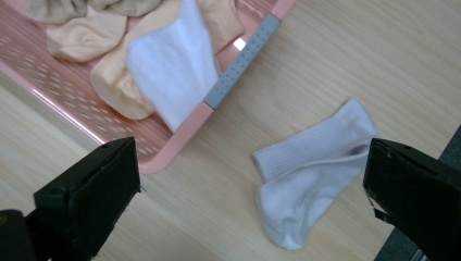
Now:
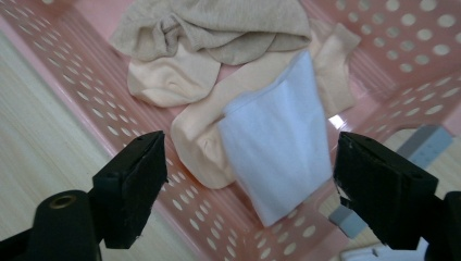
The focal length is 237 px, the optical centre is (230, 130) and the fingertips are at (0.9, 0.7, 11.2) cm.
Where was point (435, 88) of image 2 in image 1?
out of view
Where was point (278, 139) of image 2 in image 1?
[174, 62]
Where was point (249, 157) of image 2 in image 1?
[151, 79]
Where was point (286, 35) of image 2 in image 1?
out of view
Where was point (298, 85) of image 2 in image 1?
[187, 19]
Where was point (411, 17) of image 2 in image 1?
out of view
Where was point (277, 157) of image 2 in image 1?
[174, 76]
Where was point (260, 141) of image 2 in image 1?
[157, 65]
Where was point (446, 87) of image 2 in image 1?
out of view
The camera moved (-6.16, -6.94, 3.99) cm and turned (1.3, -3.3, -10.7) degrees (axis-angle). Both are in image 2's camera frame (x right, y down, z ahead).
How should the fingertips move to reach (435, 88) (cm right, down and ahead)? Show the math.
Match in image 1: out of view, so can't triangulate
Depth by eye: about 15.8 cm
Right of the camera = (x - centre x) * depth / focal length = (435 - 230) * 15.8 / 237 = 13.7 cm
Down from the camera = (y - centre y) * depth / focal length = (88 - 130) * 15.8 / 237 = -2.8 cm
From the fingertips = (right, down, depth) - fingertips = (13.7, -2.8, 15.8) - (0.9, 0.7, 11.2) = (12.8, -3.5, 4.6) cm
Would the fingertips close on that exact spot? no
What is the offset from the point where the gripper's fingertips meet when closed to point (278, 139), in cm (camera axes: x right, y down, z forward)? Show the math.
Match in image 1: (174, 62)
Lens distortion: small
With the camera's turn undone = (174, 62) rotated by (-1.3, 3.3, 10.7) degrees = (201, 61)
Parallax in y = 61 - 139 = -78 px
Pixels from centre = 61 - 130 = -69 px
Depth = (focal length * move down - pixels from centre * move ahead) / parallax = (237 * (-6.94) - (-69) * 3.99) / (-78) = (-1644.78 - (-275.31)) / (-78) = -1369.47 / (-78) = 17.6 cm
Right of the camera = (x - centre x) * depth / focal length = (278 - 230) * 17.6 / 237 = 3.6 cm
Down from the camera = (y - centre y) * depth / focal length = (139 - 130) * 17.6 / 237 = 0.7 cm
From the fingertips = (right, down, depth) - fingertips = (3.6, 0.7, 17.6) - (0.9, 0.7, 11.2) = (2.7, 0.0, 6.4) cm
Would the fingertips close on that exact spot? no
